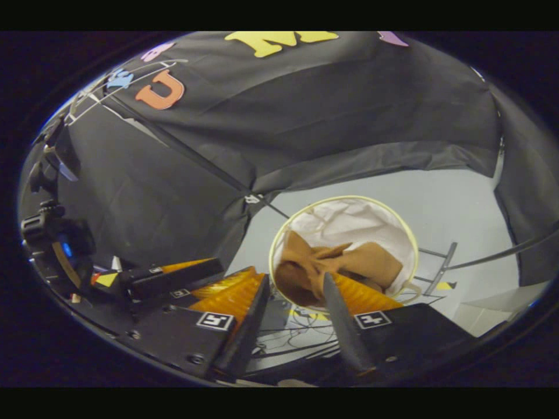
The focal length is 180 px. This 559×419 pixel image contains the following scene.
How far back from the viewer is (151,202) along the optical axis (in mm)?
773

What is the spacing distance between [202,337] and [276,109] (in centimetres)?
78.7

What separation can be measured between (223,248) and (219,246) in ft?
0.155

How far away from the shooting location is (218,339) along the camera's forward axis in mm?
51

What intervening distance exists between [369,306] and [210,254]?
1.395 meters

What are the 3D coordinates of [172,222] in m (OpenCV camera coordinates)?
(-0.661, 0.070, 0.928)

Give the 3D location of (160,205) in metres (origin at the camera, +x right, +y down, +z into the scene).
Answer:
(-0.680, -0.046, 0.819)

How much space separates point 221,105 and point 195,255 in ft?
3.776

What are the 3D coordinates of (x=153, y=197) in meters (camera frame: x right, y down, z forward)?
(-0.699, -0.094, 0.767)

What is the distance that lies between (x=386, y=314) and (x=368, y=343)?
2.5cm

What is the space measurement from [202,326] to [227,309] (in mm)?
27

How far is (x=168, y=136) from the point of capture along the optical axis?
0.561 metres

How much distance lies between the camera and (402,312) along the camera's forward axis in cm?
5.7

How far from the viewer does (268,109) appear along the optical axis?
2.019 ft

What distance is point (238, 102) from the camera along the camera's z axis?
0.561 metres

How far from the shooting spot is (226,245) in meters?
1.263

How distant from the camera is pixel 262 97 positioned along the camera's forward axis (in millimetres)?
557

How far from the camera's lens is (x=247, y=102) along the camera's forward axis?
1.871 feet
